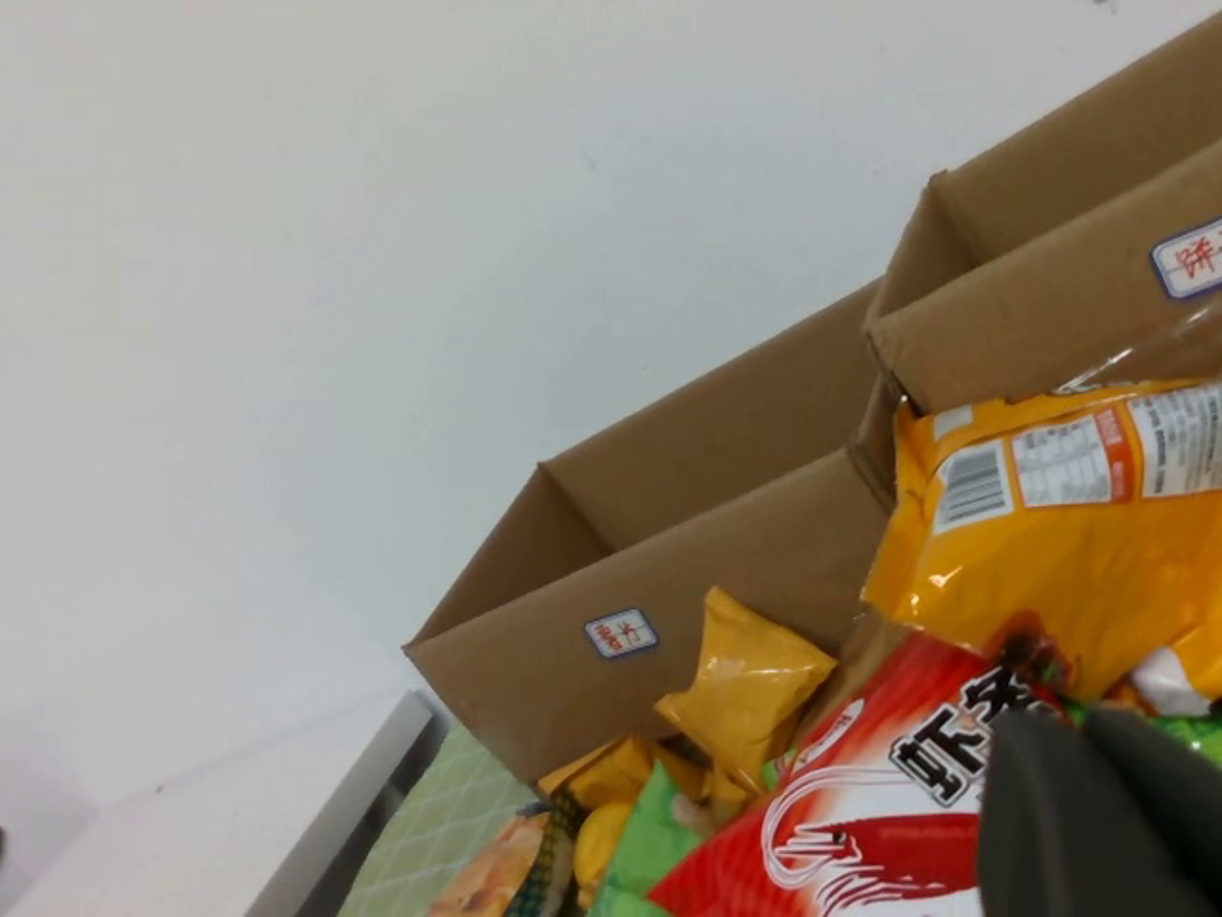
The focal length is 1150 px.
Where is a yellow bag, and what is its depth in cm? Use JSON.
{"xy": [1054, 539], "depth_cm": 36.2}
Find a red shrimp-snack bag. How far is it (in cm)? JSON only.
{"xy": [863, 831], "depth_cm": 36.9}
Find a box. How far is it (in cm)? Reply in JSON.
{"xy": [558, 658], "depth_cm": 62.3}
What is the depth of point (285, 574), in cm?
100.9
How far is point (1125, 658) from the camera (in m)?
0.39
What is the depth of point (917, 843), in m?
0.36
